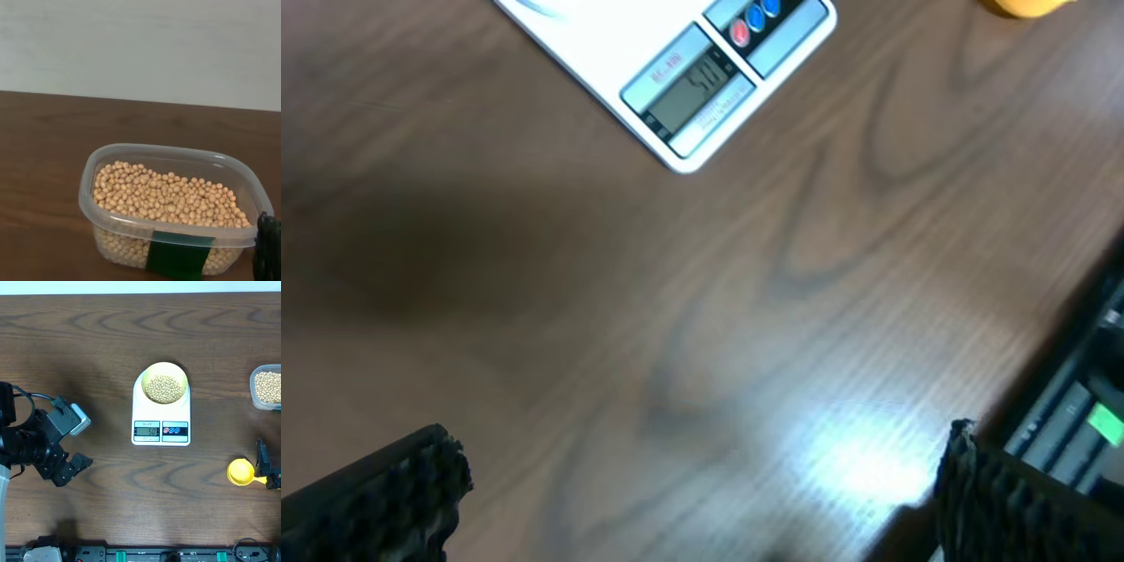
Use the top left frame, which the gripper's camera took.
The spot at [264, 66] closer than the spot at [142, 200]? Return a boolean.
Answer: False
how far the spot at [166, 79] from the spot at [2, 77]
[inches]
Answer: Around 12.3 inches.
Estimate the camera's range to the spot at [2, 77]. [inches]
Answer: It's 23.0 inches away.
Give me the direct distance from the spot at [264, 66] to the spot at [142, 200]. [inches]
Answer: ~16.0 inches
